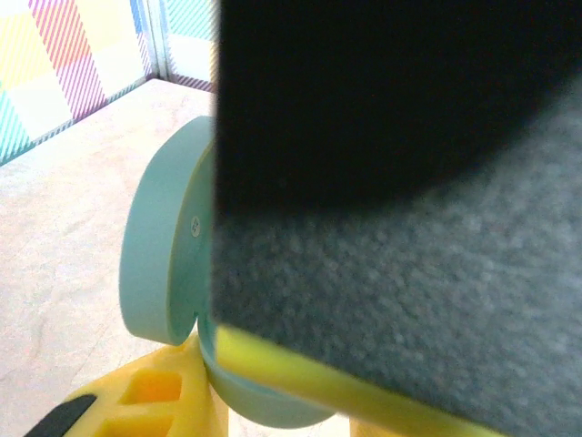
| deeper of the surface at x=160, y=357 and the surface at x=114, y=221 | the surface at x=114, y=221 |
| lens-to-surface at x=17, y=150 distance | 559 millimeters |
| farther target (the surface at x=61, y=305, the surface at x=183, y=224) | the surface at x=61, y=305 |
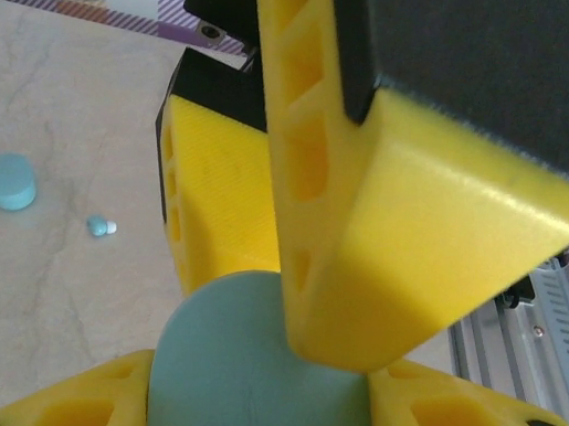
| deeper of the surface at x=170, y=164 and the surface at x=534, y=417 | the surface at x=170, y=164 |
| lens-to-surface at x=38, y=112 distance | 488 millimeters |
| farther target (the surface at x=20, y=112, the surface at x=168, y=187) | the surface at x=20, y=112 |
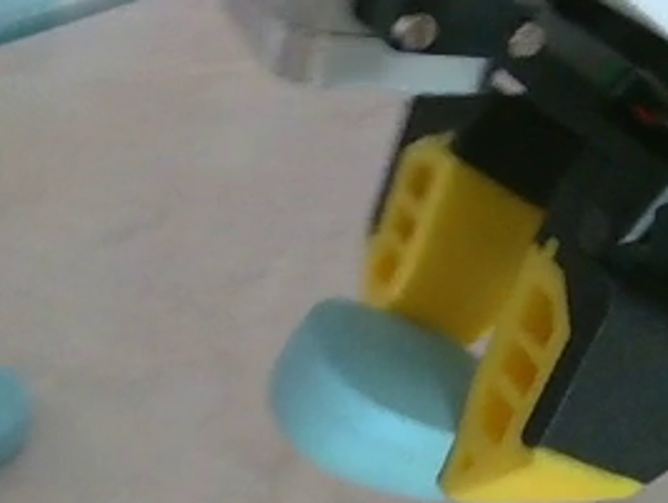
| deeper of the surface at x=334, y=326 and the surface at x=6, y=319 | the surface at x=6, y=319 |
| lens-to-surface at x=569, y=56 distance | 189 millimeters |
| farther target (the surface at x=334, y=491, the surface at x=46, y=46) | the surface at x=46, y=46 |
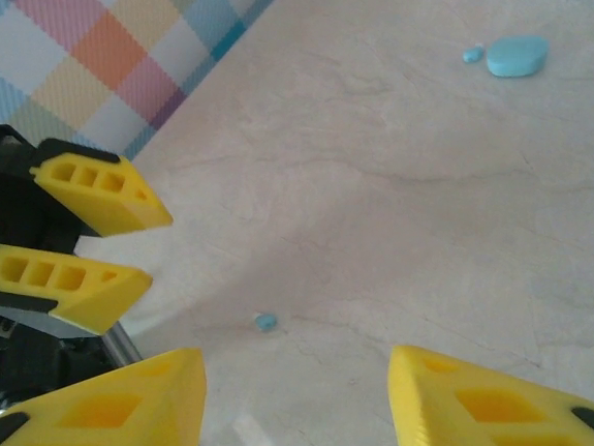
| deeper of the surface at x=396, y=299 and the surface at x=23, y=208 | the surface at x=396, y=299 |
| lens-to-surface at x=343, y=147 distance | 518 millimeters |
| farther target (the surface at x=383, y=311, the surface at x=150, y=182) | the surface at x=150, y=182 |
